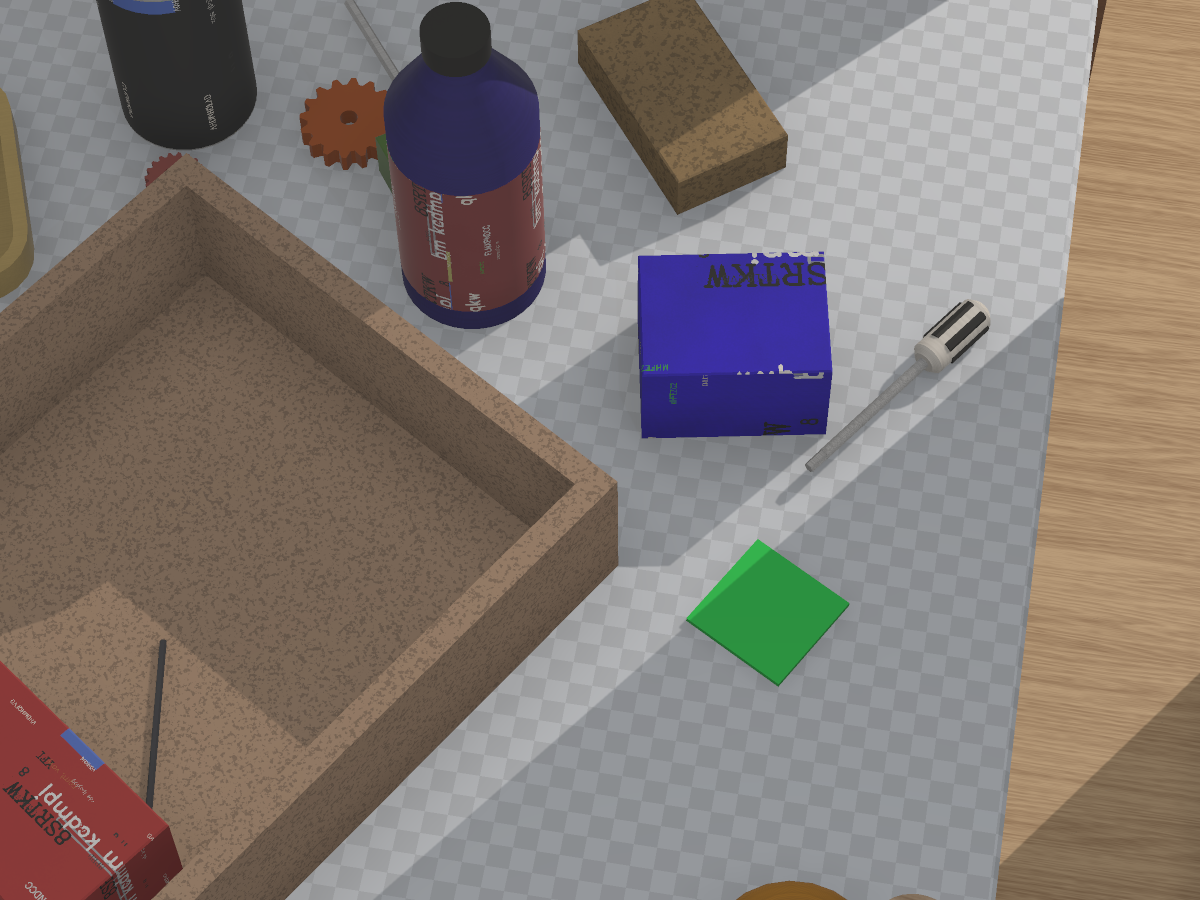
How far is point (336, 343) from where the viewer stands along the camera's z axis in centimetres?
137.1

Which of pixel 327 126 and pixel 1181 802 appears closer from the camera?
pixel 327 126

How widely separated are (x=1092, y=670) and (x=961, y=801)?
3.184 ft

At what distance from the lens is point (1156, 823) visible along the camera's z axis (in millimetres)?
2179

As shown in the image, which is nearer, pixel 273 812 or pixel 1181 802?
pixel 273 812

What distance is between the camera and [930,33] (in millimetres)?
1502

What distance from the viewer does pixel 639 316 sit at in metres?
1.365

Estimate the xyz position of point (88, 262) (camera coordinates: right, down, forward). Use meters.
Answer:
(-0.227, -0.083, 1.347)

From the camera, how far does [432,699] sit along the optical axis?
1.269 m

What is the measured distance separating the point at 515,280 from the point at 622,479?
0.345 feet

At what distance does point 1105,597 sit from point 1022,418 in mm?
910

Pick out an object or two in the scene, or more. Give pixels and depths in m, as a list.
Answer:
- bottle (466,174): 1.310 m

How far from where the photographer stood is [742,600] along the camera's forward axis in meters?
1.340

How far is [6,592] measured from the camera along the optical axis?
1.345m

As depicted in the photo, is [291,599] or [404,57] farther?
[404,57]

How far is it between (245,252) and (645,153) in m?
0.205

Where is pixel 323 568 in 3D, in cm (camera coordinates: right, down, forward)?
(-12.3, 5.3, 135.0)

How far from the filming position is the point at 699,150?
4.702 ft
